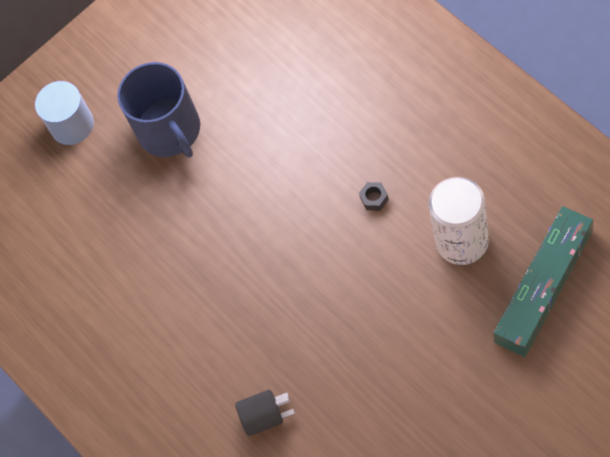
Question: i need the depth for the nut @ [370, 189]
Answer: roughly 6.3 feet

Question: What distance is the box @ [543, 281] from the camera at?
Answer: roughly 6.0 feet

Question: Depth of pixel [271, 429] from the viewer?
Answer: roughly 6.0 feet

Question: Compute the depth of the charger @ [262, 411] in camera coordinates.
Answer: roughly 5.9 feet

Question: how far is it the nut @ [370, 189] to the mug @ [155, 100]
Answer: roughly 1.1 feet

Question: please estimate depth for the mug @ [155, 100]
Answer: roughly 6.7 feet

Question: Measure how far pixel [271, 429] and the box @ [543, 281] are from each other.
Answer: roughly 1.2 feet

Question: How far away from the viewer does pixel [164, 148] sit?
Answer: roughly 6.5 feet

